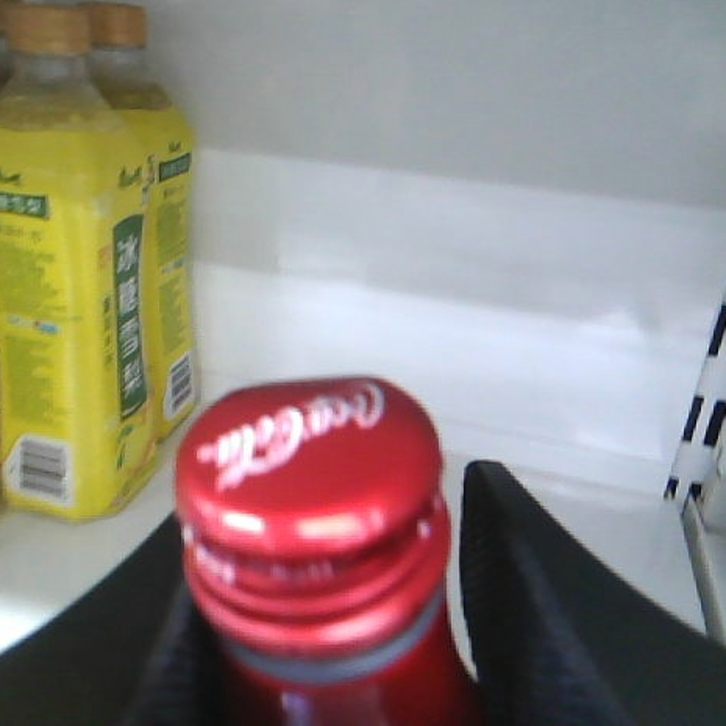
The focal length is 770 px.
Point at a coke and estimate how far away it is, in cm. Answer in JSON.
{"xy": [308, 461], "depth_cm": 7.8}
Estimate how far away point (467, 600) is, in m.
0.111
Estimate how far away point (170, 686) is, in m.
0.071
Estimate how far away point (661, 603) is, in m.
0.334
